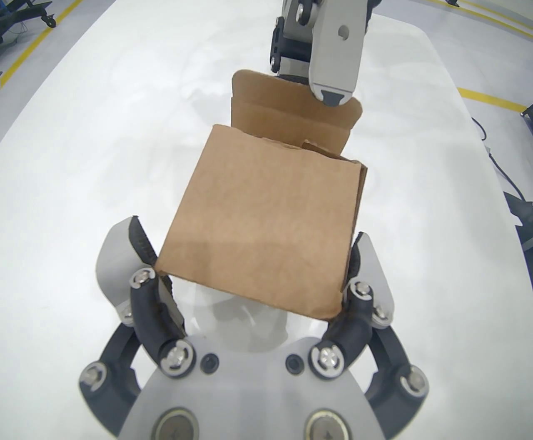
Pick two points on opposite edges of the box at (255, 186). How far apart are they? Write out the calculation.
Real span: about 8.6 cm
Opposite edges: (195, 169), (356, 214)
Apparent span = sqrt((356 - 195)^2 + (214 - 169)^2) = 167 px
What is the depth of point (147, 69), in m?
0.247
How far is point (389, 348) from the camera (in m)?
0.072
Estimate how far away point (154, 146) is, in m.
0.205
